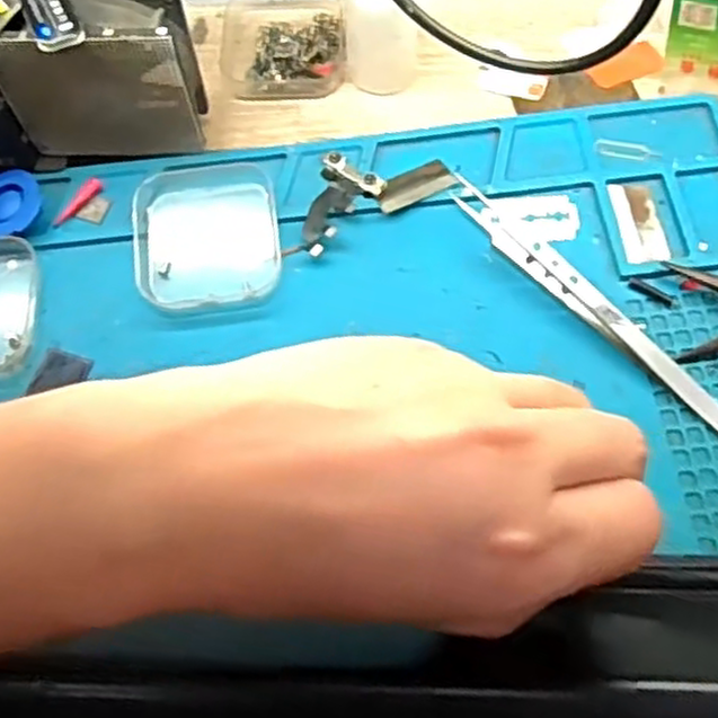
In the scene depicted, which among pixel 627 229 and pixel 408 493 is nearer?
pixel 408 493

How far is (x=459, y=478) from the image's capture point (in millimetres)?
195

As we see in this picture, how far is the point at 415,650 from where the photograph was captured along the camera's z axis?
25.6 centimetres

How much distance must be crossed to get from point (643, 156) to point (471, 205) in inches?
3.33

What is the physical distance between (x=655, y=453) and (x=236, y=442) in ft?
0.663

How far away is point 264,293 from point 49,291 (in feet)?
0.321

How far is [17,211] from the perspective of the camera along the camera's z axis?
0.364m

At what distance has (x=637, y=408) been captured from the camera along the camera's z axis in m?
0.340

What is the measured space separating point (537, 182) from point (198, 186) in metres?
0.157

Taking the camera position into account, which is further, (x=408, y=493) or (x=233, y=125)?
(x=233, y=125)

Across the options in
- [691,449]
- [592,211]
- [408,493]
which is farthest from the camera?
[592,211]

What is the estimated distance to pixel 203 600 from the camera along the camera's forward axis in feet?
0.635

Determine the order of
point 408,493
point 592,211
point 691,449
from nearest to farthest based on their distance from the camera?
1. point 408,493
2. point 691,449
3. point 592,211

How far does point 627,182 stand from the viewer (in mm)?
370

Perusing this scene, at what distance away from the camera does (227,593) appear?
0.193 meters

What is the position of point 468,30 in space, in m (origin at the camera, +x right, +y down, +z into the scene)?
(0.058, -0.174, 0.411)

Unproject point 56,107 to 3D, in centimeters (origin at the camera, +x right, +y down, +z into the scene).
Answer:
(-13.6, -11.3, 35.1)

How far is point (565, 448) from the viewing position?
0.209m

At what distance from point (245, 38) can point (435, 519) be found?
307 millimetres

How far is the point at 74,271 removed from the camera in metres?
0.369

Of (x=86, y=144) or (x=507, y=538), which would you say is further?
(x=86, y=144)

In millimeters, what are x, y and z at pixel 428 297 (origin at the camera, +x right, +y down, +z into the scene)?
(30, -29, 359)

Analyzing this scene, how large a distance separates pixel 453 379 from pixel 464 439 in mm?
22
